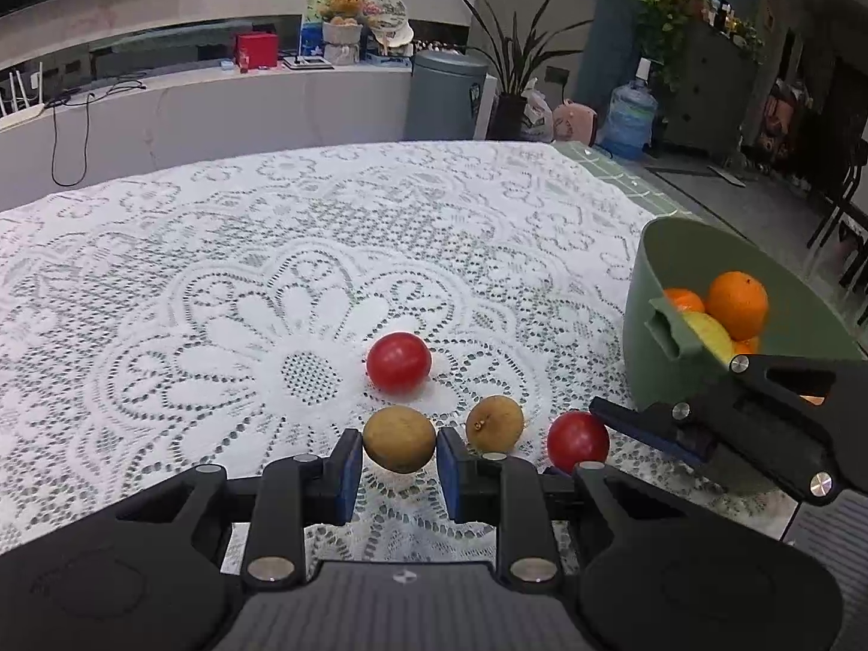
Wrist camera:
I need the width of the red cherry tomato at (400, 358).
3.2cm
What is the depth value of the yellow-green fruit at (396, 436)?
14.7cm
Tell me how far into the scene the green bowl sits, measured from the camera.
26.0cm
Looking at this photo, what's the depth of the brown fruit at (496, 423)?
19.5cm
